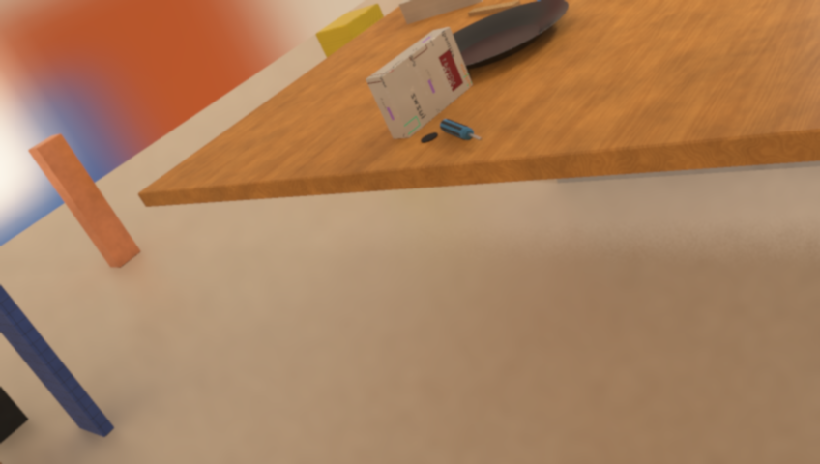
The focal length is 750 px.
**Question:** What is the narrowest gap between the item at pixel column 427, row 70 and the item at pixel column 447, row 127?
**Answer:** 5.4 cm

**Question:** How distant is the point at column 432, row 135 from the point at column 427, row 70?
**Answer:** 10.8 cm

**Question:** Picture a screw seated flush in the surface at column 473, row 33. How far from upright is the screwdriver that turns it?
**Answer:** 22°

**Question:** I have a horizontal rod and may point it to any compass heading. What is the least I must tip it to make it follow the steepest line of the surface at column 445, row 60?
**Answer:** 90°

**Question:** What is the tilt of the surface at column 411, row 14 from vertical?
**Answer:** 0°

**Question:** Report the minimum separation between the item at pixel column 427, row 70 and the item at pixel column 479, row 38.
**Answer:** 1.7 cm

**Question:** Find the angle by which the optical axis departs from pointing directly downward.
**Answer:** 65°

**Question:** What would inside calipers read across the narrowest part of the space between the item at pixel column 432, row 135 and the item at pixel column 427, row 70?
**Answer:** 2.9 cm

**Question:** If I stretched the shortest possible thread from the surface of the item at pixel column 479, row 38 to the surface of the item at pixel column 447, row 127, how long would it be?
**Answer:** 16.7 cm

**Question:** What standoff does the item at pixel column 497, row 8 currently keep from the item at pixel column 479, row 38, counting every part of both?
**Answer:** 8.0 cm

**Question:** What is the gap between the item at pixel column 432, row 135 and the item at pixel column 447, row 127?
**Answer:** 0.8 cm

